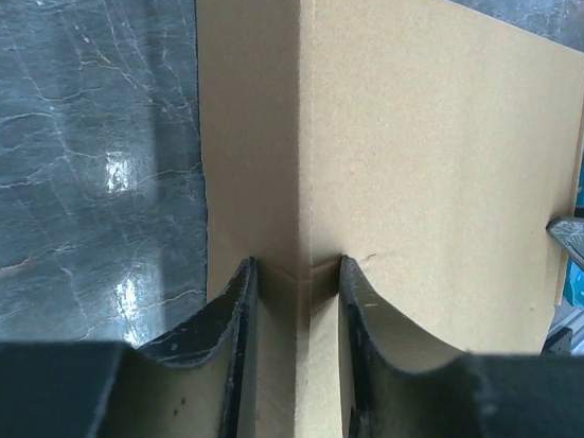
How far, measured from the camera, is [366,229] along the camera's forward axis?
14.7 centimetres

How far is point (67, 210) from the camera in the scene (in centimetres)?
14.0

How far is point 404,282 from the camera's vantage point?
0.555 ft

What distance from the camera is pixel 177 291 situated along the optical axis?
0.564 ft

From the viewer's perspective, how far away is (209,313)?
0.313 feet

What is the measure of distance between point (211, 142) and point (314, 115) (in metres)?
0.05

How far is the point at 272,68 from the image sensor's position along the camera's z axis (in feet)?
0.40

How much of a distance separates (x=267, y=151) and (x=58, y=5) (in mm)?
78

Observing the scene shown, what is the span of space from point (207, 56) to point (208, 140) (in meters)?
0.03

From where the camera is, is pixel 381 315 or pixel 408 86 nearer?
pixel 381 315

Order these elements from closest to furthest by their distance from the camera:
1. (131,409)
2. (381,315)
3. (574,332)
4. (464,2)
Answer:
(131,409)
(381,315)
(464,2)
(574,332)

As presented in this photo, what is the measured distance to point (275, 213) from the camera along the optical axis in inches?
5.15

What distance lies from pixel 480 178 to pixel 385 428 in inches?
6.45

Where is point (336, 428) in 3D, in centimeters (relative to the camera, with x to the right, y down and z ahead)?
(1.7, 7.9, 15.6)

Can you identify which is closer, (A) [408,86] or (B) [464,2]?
(A) [408,86]

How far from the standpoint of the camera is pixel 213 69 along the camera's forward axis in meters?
0.15

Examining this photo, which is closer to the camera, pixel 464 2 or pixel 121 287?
pixel 121 287

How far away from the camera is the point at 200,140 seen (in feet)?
0.54

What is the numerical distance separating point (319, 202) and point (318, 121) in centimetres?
2.4

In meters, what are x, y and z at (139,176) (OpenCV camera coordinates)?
(-0.056, -0.016, 0.153)

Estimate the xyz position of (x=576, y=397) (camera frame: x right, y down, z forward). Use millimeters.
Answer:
(22, 14, 31)

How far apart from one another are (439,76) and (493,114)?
52mm

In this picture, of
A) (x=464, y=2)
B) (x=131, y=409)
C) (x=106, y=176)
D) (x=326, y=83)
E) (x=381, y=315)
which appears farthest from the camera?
(x=464, y=2)
